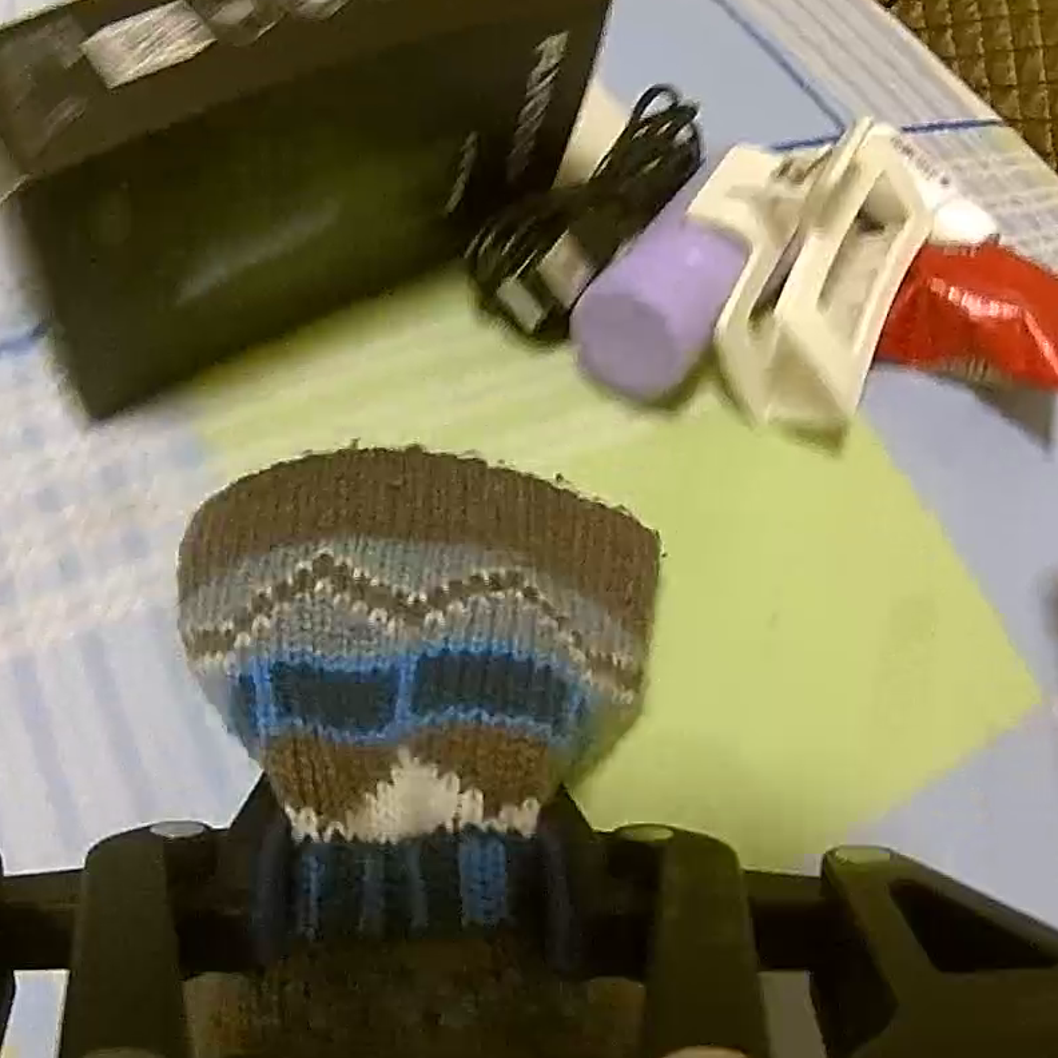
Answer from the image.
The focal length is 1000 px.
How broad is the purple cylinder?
27 mm
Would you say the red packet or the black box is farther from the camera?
the red packet
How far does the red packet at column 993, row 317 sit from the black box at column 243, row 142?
182 mm
